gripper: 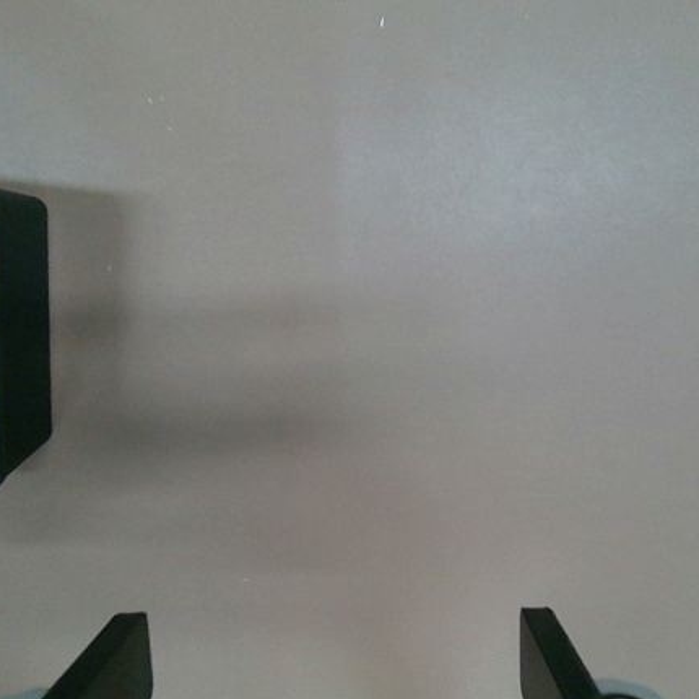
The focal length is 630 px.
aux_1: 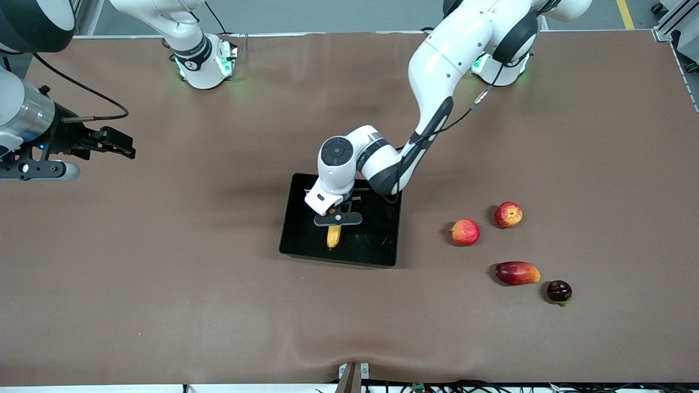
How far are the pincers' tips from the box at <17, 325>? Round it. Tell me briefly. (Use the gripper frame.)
About 45 centimetres straight-line.

